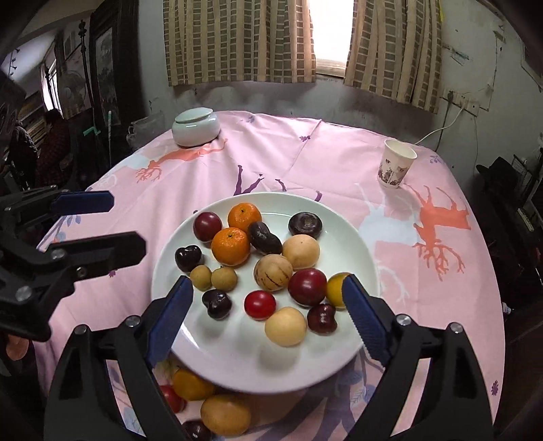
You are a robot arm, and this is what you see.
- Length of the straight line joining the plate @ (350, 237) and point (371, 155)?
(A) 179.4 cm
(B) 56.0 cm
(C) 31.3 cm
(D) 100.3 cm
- (C)
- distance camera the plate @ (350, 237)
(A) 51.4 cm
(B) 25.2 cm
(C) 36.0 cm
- (B)
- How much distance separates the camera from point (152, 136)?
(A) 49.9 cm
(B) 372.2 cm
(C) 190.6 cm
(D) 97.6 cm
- (D)
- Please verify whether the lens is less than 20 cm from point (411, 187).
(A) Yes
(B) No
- (B)
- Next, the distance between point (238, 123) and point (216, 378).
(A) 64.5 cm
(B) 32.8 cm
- (A)
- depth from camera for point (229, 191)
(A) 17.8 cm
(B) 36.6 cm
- (B)
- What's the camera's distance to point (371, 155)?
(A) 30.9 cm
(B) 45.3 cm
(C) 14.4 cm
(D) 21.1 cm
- (B)
